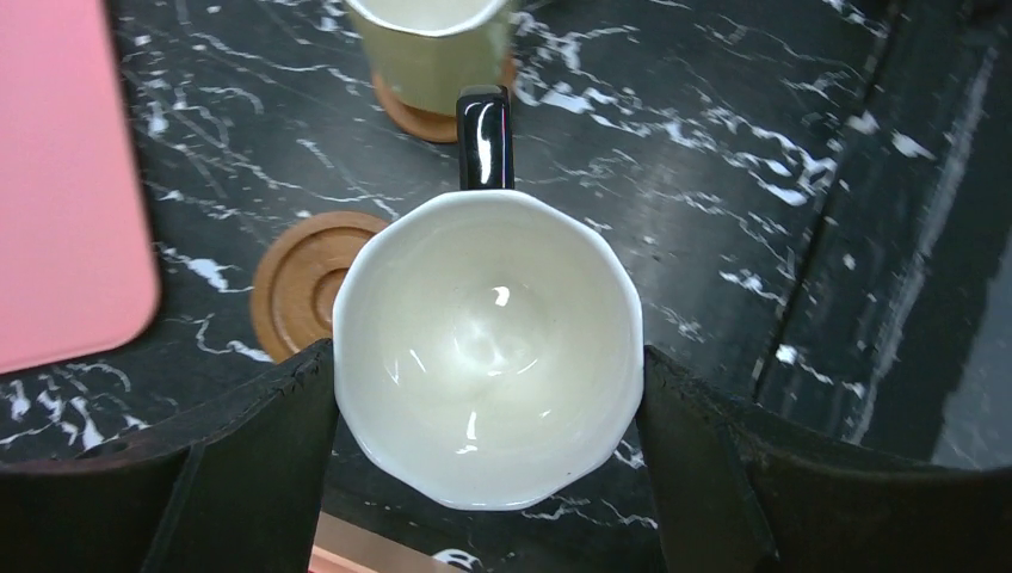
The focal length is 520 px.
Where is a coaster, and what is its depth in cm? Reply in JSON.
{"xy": [307, 259], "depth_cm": 31.2}
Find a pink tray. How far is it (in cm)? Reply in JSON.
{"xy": [79, 275], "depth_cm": 31.1}
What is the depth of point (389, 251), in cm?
13.9
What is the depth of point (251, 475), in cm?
9.0
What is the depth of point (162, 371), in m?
0.313
